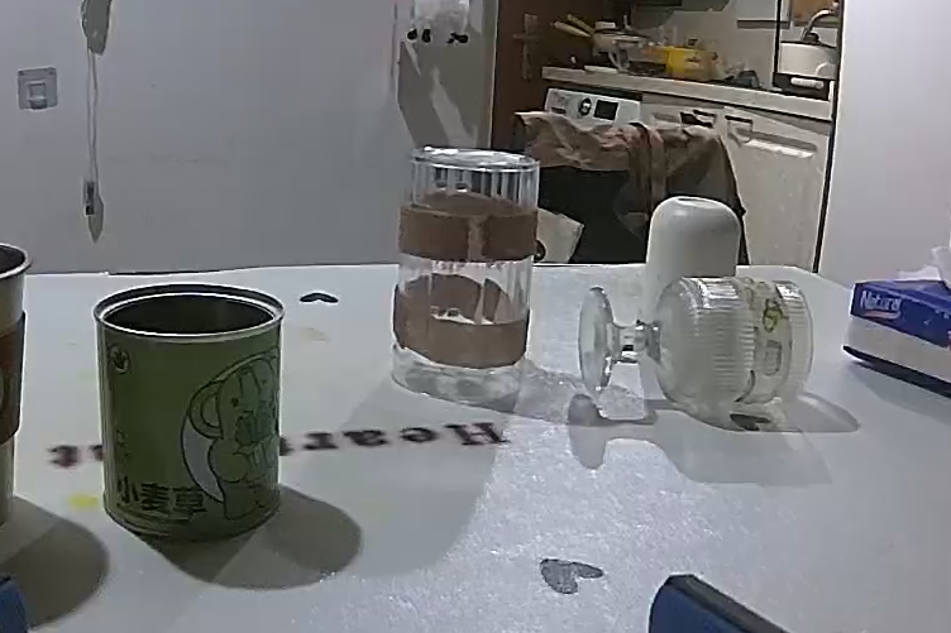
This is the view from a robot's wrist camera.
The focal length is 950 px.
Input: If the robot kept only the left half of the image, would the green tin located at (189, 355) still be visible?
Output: Yes.
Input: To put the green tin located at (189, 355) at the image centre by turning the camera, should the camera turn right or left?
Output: Left.
